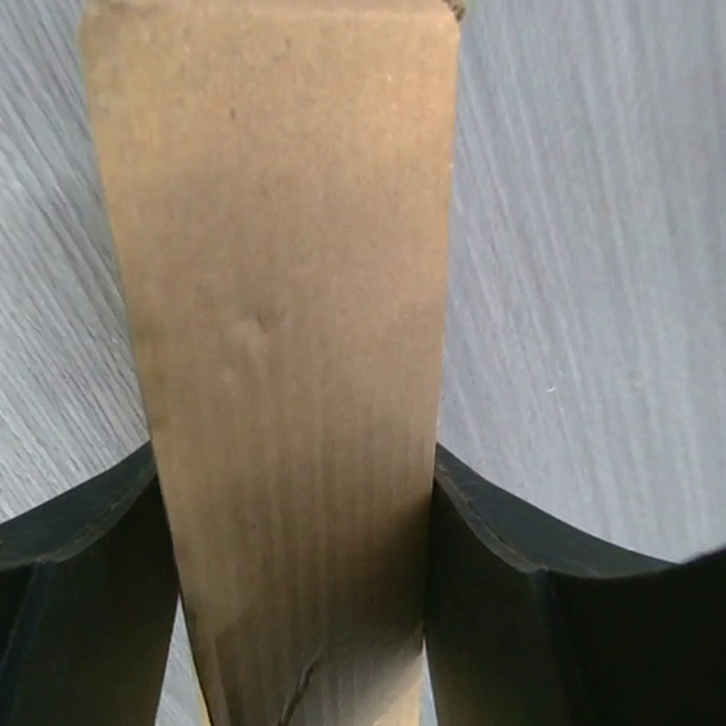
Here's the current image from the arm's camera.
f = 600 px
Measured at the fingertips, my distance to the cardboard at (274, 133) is 9 cm.
